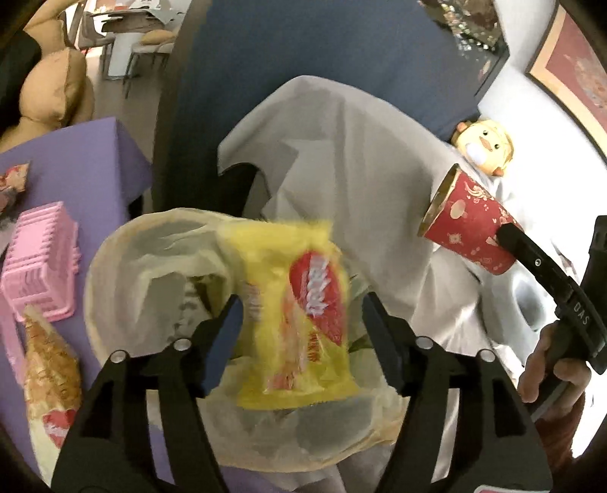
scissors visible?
No
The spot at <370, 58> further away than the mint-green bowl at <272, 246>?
I can't find the mint-green bowl in this picture.
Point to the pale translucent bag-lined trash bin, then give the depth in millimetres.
<113, 250>, 108mm
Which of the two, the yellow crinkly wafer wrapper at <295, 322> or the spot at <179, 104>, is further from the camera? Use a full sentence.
Checking the yellow crinkly wafer wrapper at <295, 322> against the spot at <179, 104>, the farther from the camera turns out to be the spot at <179, 104>.
